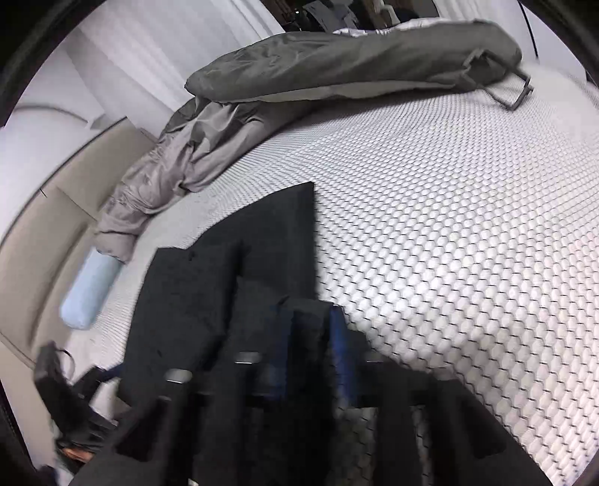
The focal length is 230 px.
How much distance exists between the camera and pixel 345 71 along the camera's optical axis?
1.202 ft

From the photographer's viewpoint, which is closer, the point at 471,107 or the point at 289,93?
the point at 471,107

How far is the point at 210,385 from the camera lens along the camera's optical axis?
61 mm

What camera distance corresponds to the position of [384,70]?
1.090 ft

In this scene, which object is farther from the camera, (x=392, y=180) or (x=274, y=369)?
(x=392, y=180)

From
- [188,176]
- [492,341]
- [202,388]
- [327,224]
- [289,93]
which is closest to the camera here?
[202,388]

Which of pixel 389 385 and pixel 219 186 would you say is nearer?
pixel 389 385

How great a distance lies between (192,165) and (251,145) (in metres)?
0.22

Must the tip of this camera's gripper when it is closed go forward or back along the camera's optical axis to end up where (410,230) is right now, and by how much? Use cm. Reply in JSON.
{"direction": "forward", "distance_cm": 6.5}

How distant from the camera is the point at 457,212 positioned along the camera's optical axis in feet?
0.59

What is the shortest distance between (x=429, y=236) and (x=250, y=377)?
17.7cm

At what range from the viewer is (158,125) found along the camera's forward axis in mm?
1472

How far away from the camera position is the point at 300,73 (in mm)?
410

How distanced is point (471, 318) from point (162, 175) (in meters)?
0.97

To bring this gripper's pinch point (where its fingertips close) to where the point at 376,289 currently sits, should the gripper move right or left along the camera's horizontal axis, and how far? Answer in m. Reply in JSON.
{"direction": "right", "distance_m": 0.053}

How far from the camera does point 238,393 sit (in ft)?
0.19

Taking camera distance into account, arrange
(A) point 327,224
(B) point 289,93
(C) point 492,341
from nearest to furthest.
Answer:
(C) point 492,341 < (A) point 327,224 < (B) point 289,93

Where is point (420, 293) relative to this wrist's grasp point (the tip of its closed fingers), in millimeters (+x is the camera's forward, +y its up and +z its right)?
(23, 8, 81)

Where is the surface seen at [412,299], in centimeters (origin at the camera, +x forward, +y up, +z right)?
(15.3, -3.3, 7.6)

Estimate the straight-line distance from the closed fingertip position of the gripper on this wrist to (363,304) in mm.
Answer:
58

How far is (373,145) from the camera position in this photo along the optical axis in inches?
13.24

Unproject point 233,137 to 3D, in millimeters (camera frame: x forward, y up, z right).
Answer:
(657, 381, -242)

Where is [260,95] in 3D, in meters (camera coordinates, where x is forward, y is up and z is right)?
(0.508, 0.432, -0.129)

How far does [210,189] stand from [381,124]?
0.50 m

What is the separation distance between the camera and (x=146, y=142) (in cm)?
159.6

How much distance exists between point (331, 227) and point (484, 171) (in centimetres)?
19.4

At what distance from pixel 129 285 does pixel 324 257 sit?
641mm
